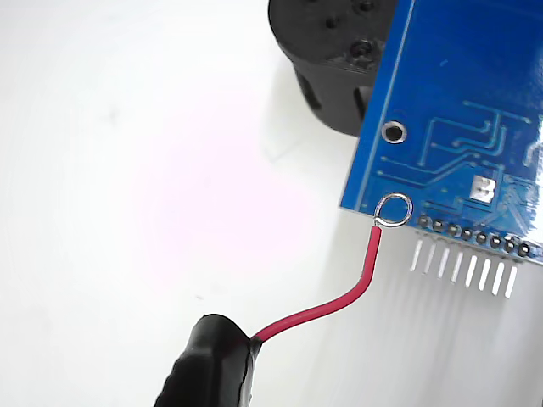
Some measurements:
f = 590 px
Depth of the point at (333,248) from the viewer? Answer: 0.29 meters
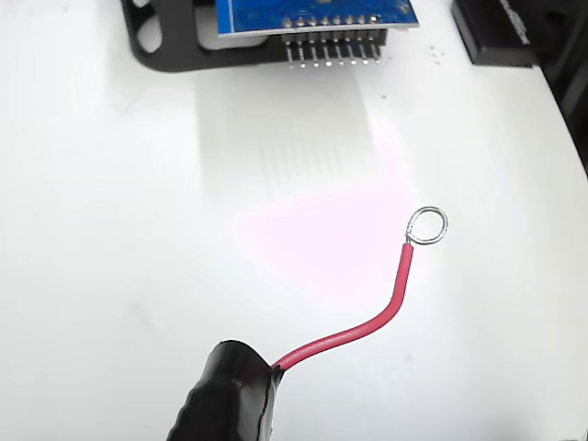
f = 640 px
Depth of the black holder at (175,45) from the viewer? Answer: 0.33 meters
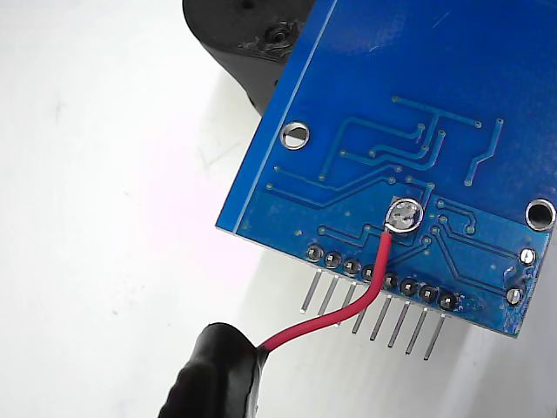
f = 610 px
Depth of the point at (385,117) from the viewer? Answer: 0.17 meters
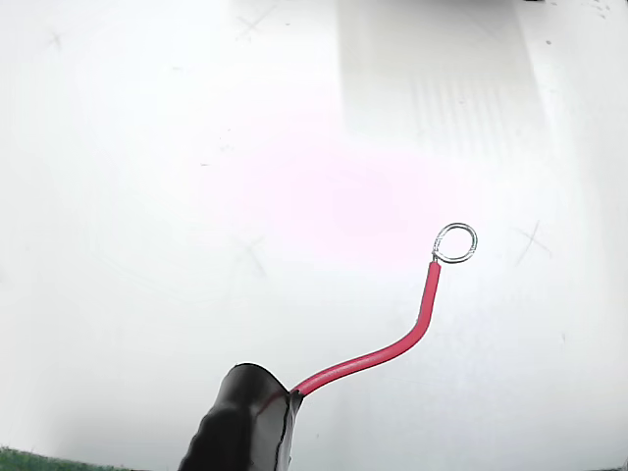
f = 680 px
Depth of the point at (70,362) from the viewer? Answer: 0.24 meters
